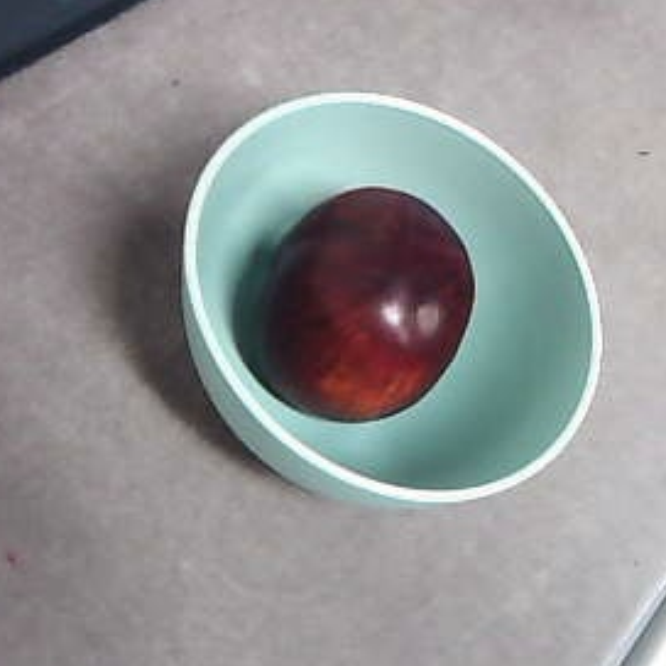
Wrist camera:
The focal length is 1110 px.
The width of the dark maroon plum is 5.4 cm.
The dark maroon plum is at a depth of 28.5 cm.
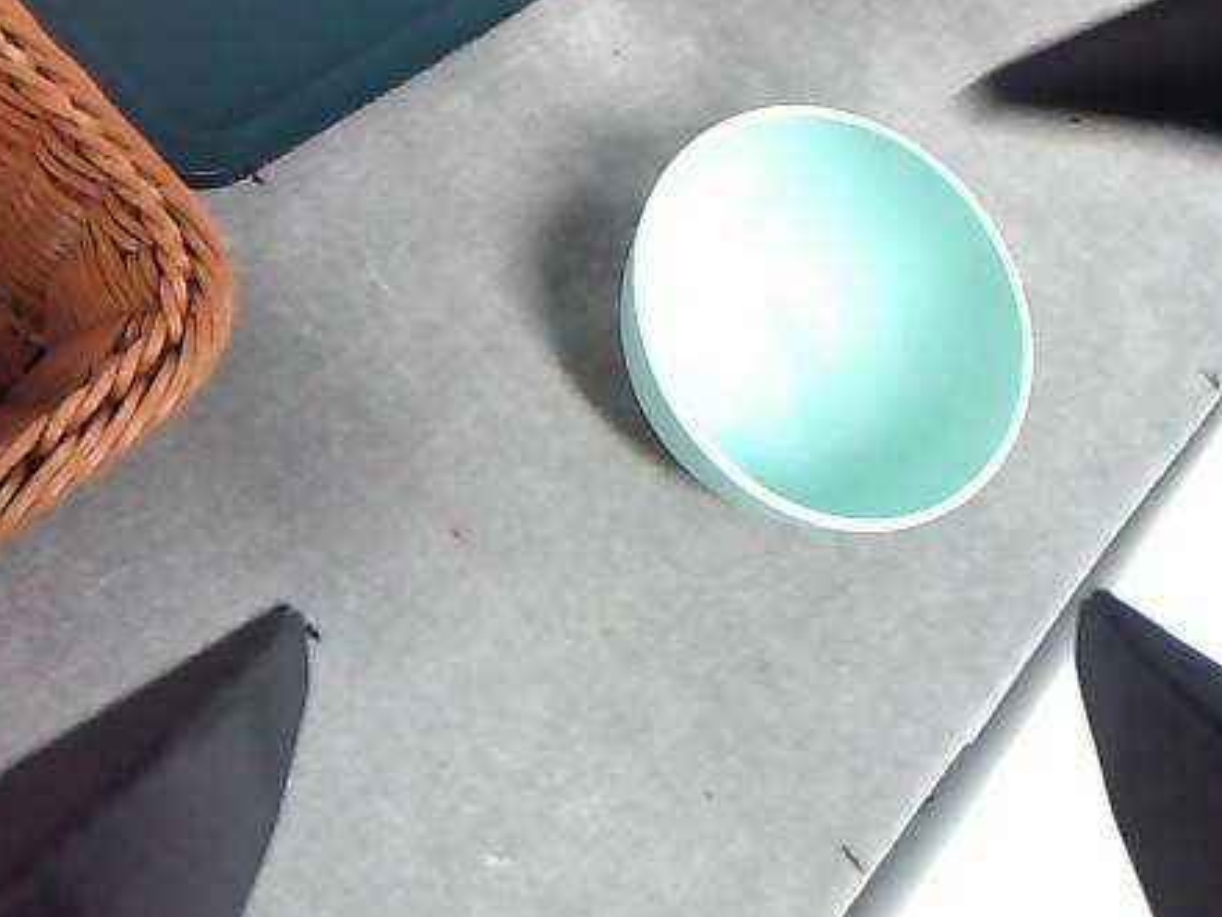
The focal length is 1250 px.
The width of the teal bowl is 11.7 cm.
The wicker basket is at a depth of 28.2 cm.
